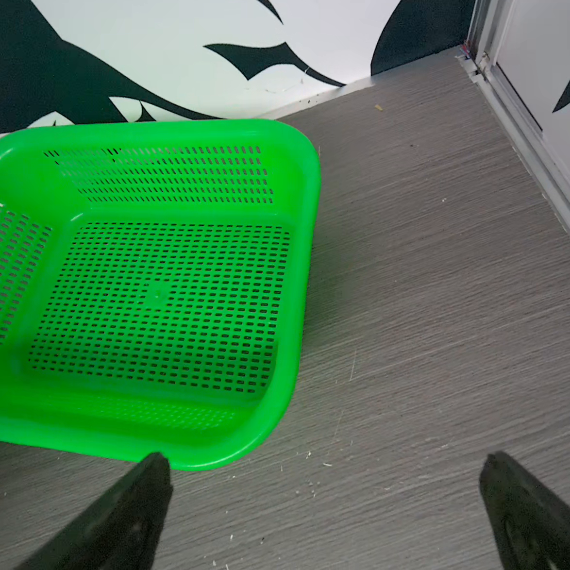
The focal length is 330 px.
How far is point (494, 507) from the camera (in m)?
0.09
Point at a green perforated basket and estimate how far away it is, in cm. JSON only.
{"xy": [95, 301], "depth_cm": 38.1}
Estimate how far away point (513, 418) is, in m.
0.28
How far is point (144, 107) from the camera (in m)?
0.42
